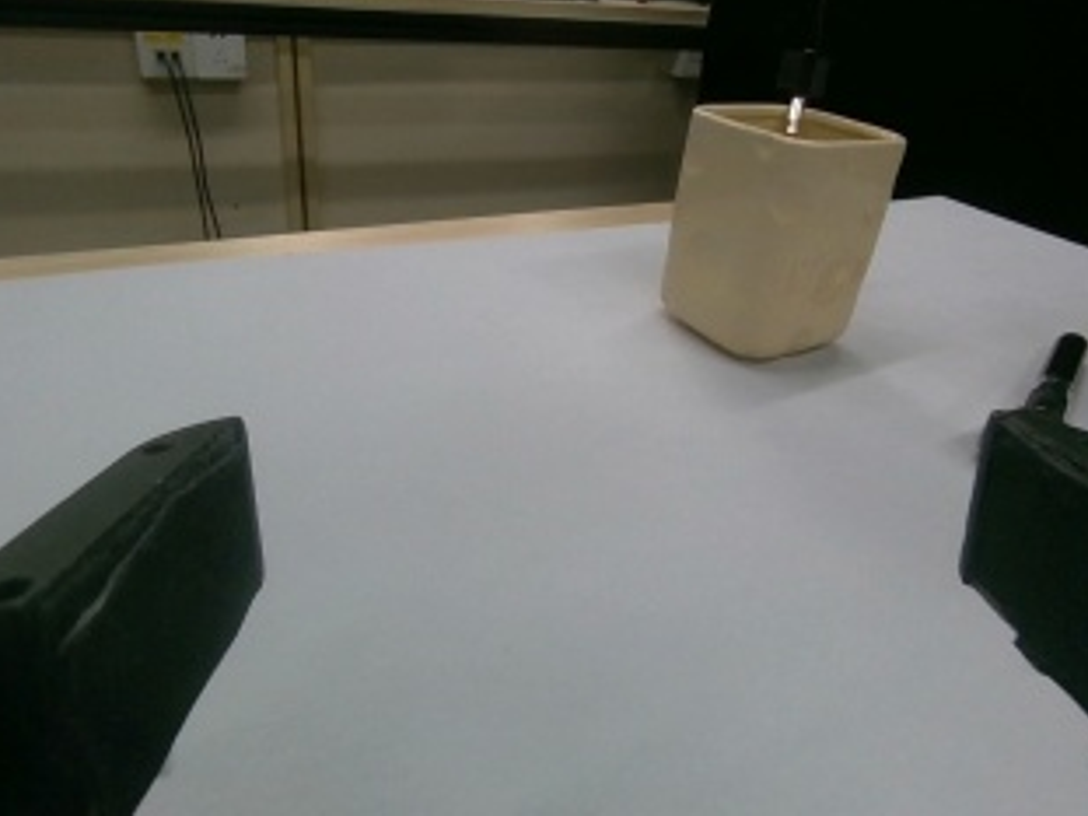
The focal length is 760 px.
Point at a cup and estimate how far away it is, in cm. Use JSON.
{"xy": [785, 194], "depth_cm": 32.7}
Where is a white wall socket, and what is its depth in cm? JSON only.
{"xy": [211, 54], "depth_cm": 127.9}
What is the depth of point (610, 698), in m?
0.198
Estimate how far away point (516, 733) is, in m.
0.186
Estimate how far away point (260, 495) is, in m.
0.255
